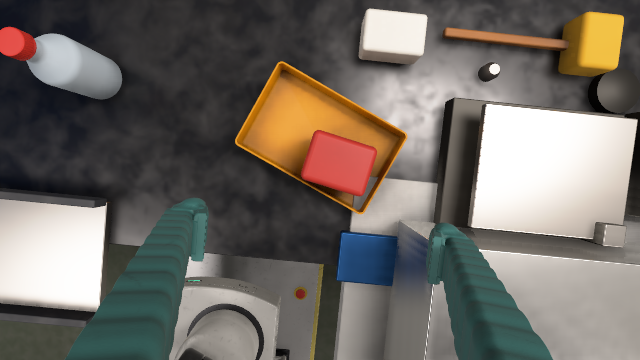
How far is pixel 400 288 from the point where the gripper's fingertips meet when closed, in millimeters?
243

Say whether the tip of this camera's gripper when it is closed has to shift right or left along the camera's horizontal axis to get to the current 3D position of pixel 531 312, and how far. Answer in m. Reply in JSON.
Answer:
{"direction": "right", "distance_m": 0.232}

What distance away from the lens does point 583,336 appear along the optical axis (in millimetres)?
369

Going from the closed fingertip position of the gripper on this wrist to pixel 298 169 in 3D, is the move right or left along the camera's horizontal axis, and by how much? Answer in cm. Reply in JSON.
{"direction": "left", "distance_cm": 3.3}

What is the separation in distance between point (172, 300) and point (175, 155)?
0.45m

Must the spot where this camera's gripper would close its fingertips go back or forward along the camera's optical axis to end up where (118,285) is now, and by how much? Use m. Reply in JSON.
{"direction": "back", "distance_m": 0.176}

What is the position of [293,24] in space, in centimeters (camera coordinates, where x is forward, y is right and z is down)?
(52.6, -4.1, -24.3)

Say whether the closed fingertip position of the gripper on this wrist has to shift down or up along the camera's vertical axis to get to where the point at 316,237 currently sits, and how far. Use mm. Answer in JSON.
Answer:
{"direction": "down", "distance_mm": 43}

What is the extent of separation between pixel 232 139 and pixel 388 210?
27.1cm

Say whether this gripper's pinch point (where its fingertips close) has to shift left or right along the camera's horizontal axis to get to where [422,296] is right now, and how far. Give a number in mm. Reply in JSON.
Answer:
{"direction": "right", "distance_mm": 121}

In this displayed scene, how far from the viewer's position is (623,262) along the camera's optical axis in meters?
0.37

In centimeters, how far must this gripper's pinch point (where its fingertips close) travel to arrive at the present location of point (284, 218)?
24.7

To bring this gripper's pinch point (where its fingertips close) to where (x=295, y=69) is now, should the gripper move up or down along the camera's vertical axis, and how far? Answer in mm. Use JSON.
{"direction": "up", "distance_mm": 211}

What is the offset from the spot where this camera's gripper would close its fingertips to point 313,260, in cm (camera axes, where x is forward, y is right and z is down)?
(24.5, -0.9, 8.0)

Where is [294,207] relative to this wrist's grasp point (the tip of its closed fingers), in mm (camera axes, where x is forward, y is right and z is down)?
(240, -39, -6)

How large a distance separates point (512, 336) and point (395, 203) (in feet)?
1.38

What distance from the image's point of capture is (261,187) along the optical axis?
0.54 meters

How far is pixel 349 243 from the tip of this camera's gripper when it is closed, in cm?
23.6

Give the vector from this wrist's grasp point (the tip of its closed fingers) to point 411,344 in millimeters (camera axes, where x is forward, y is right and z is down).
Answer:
(114, 114, 152)

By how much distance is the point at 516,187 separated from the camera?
457 mm
